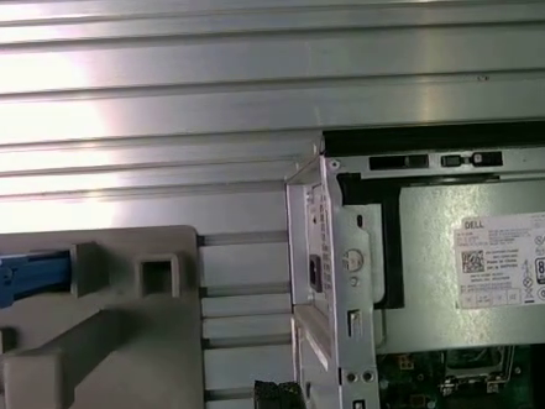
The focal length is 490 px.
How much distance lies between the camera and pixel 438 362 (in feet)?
1.190

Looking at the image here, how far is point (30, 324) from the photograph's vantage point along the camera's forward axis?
35.7 centimetres

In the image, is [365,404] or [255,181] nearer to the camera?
[365,404]

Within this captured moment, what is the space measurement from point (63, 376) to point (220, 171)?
0.196 m

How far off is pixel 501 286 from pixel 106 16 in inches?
13.19

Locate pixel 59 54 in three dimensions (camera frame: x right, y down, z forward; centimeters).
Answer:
(-16.7, -11.7, 37.5)

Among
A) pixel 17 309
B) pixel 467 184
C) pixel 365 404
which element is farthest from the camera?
pixel 17 309

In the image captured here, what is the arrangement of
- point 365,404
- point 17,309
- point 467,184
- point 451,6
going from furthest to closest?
point 451,6 → point 17,309 → point 467,184 → point 365,404

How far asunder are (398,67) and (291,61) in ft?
0.282

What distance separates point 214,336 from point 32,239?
0.518 ft

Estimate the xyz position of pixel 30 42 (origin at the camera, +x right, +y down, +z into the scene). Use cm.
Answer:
(-19.0, -12.7, 37.4)

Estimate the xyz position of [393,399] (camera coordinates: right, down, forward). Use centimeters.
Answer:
(8.9, 14.3, 36.0)

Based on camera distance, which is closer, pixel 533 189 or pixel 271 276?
pixel 533 189

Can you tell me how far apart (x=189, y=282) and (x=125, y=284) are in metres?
0.049

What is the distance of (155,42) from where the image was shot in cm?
38.0

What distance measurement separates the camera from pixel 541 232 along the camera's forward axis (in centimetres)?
23.1

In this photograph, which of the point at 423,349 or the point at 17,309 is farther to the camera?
the point at 17,309

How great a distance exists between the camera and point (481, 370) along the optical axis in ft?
1.193

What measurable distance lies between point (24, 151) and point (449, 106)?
337 millimetres

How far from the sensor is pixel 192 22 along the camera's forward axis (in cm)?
38.3

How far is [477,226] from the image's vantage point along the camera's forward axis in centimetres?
22.9

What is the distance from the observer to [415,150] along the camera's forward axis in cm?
21.8

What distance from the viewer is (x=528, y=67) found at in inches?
15.82
